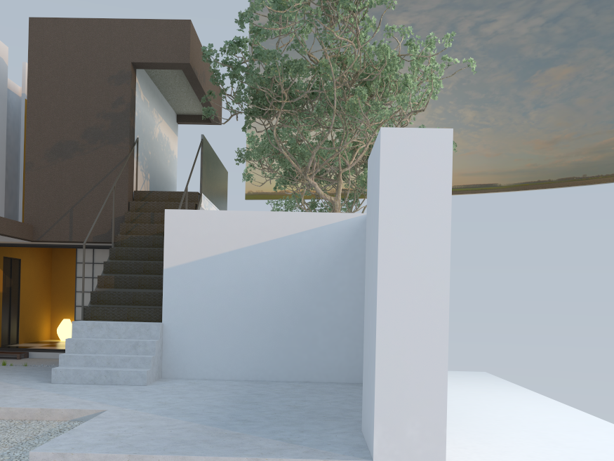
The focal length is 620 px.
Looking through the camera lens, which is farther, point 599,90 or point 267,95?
point 599,90

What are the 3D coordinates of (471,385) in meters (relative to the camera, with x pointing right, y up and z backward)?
(3.73, -3.50, -13.74)

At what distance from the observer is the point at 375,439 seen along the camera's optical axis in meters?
4.03

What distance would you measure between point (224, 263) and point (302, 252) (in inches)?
41.5

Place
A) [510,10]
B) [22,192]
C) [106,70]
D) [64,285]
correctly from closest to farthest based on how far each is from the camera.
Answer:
[106,70] → [22,192] → [64,285] → [510,10]

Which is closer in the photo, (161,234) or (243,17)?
(243,17)

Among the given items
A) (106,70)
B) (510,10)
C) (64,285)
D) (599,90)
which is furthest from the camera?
(510,10)

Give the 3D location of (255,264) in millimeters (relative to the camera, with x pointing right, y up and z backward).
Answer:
(-688, -448, -8209)

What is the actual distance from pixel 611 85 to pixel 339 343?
14.8 metres

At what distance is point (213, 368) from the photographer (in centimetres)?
806

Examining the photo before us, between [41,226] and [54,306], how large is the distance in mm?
3930

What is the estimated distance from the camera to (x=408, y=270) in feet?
13.7

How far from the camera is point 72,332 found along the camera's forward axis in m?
7.96

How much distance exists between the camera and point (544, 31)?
2029cm

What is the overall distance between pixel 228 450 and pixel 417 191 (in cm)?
222

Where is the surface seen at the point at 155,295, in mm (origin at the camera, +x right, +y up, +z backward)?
(-2116, -910, -8587)

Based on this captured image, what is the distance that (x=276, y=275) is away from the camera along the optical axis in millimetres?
8187

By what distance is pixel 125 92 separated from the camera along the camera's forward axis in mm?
10695

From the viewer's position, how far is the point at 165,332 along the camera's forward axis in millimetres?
8115

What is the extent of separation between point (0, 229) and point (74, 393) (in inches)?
155

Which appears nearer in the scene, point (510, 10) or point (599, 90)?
point (599, 90)

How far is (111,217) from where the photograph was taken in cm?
1045

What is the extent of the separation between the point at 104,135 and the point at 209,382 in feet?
16.4
